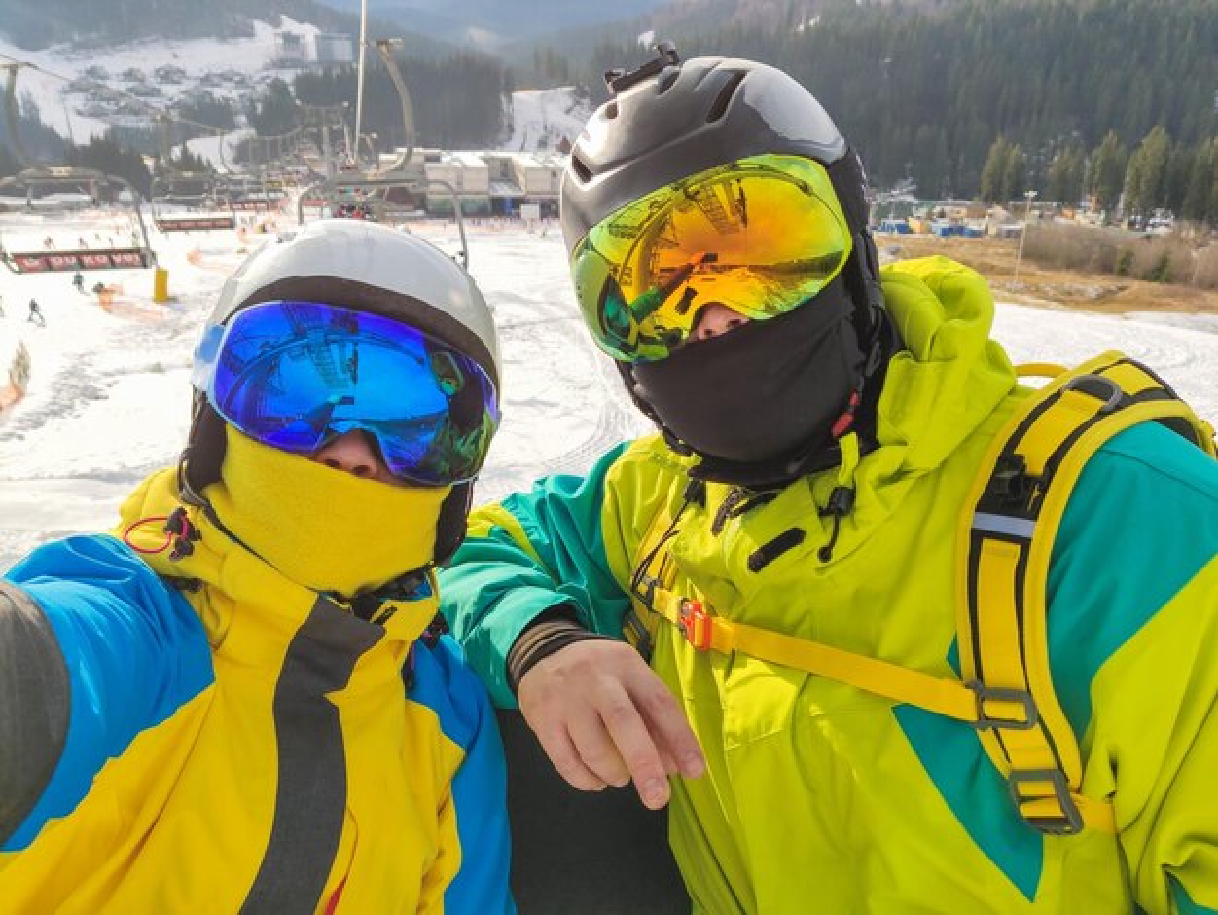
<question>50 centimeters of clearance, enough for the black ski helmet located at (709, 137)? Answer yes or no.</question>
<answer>yes</answer>
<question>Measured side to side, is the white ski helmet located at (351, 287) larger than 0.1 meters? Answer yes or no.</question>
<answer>yes</answer>
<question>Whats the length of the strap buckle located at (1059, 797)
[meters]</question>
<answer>approximately 0.051 meters</answer>
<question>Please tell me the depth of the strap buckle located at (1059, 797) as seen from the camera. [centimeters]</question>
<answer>approximately 55.8 centimeters</answer>
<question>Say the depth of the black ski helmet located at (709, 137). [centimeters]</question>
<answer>approximately 71.0 centimeters</answer>
